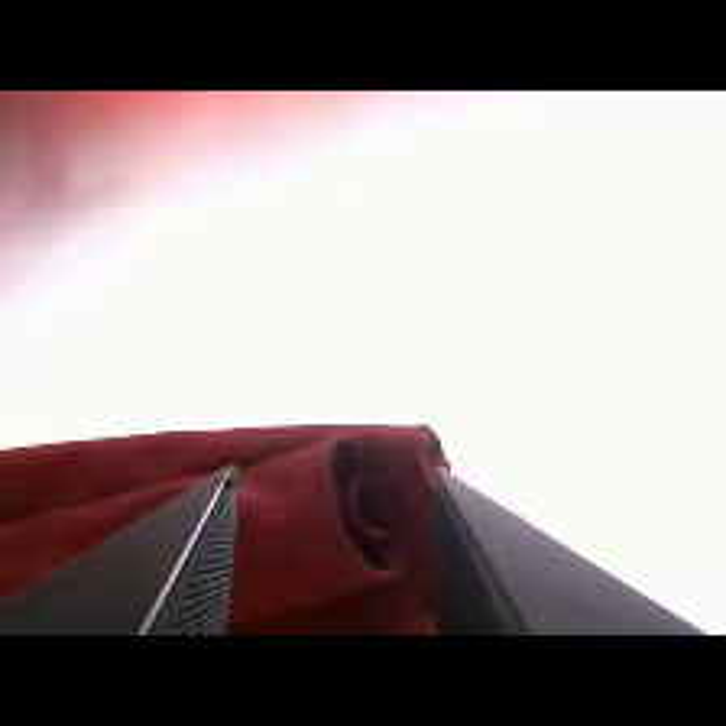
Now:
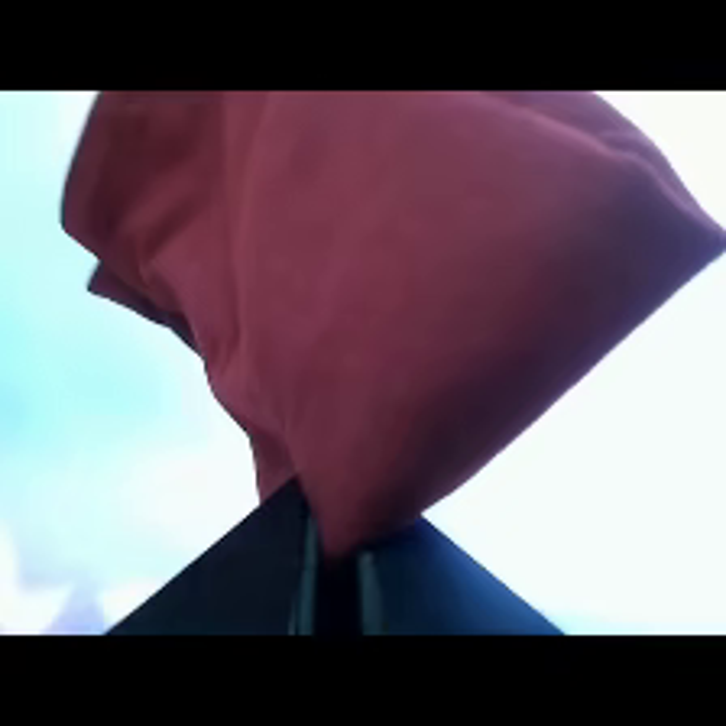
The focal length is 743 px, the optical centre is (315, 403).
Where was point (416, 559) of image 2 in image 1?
on the gripper
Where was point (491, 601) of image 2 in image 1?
on the gripper
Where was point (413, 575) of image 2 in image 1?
on the gripper
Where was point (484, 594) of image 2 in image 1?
on the gripper
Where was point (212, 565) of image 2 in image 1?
on the gripper
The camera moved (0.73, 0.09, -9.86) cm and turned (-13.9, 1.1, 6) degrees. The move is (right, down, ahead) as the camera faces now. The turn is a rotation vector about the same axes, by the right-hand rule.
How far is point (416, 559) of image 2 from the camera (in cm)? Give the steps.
Match in image 1: it moves with the camera, so can't triangulate
Depth by eye ≈ 11.8 cm
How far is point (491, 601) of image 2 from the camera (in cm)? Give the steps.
Match in image 1: it moves with the camera, so can't triangulate
Depth by eye ≈ 10.6 cm
